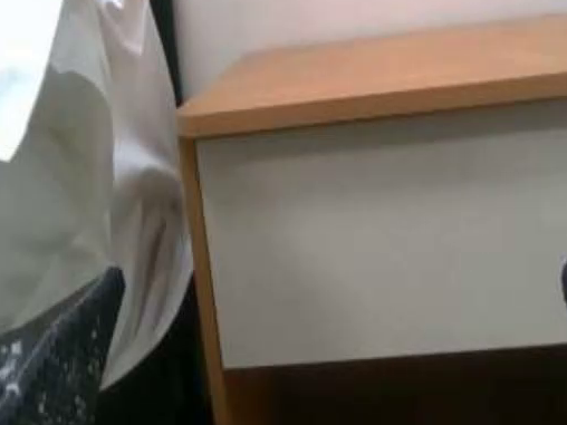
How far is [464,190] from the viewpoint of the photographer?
0.41 meters

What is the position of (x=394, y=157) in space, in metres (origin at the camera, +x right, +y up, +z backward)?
(0.084, 0.031, -0.409)

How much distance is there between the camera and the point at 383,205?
1.375ft

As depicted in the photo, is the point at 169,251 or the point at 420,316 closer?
the point at 420,316

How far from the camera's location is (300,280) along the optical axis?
17.47 inches

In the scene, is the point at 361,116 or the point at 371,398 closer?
the point at 361,116

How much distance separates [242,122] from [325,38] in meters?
0.34

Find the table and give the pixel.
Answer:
[458, 65]

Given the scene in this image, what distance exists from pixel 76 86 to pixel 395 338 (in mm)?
298

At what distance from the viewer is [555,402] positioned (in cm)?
70.4

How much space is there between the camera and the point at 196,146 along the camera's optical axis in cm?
42.5

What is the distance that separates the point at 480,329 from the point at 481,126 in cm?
12.4

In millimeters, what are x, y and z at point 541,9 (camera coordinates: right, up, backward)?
(327, 193, -681)

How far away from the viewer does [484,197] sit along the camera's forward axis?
1.337 ft

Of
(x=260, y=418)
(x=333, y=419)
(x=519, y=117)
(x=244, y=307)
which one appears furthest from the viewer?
(x=333, y=419)

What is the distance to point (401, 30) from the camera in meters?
0.70

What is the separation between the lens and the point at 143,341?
45.1cm

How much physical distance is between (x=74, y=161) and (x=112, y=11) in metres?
0.25
